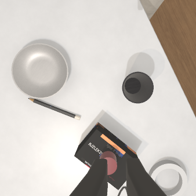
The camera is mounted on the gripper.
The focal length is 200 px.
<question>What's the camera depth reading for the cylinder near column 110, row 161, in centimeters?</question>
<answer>44.6</answer>
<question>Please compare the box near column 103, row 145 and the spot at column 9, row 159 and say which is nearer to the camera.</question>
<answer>box near column 103, row 145</answer>
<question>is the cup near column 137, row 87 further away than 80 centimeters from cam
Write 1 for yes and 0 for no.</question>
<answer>0</answer>
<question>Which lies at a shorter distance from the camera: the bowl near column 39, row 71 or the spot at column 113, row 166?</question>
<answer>spot at column 113, row 166</answer>
